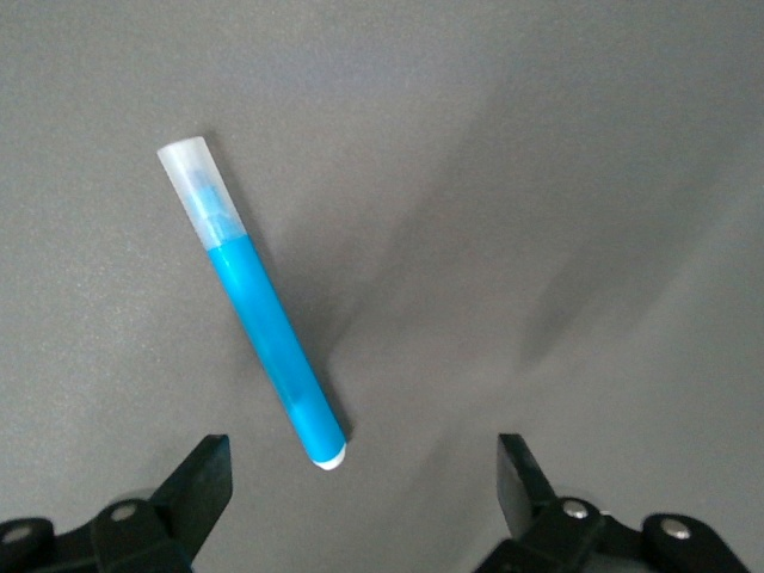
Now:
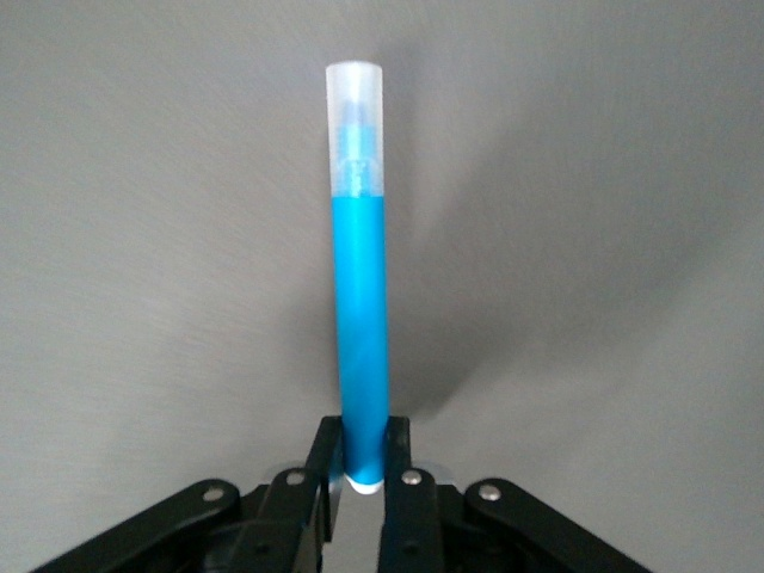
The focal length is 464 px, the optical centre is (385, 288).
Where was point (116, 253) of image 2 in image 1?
[31, 218]
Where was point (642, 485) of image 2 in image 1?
[561, 439]
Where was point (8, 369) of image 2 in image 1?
out of view
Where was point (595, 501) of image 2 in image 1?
hidden
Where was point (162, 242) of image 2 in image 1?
[80, 208]
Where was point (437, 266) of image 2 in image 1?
[359, 232]
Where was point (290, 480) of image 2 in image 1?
on the gripper
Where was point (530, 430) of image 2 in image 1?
[454, 389]
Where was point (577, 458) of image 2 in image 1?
[499, 416]
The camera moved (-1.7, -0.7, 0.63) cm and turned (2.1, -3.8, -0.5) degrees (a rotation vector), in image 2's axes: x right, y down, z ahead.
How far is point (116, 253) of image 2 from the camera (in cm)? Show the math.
In image 1: (31, 218)
Lens distortion: small
Without the rotation = (31, 218) rotated by (-2.1, 3.8, 0.5) degrees = (79, 235)
Parallax in x = 79 - 116 = -37 px
Pixels from centre = 79 - 385 = -306 px
Depth = (focal length × move right - pixels from centre × move ahead) / parallax = (464 × (-1.7) - (-306) × 0.63) / (-37) = (-788.8 - (-192.78)) / (-37) = -596.02 / (-37) = 16.1 cm
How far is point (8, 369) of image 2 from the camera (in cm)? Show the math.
In image 1: out of view, so can't triangulate
Depth by eye ≈ 16.3 cm
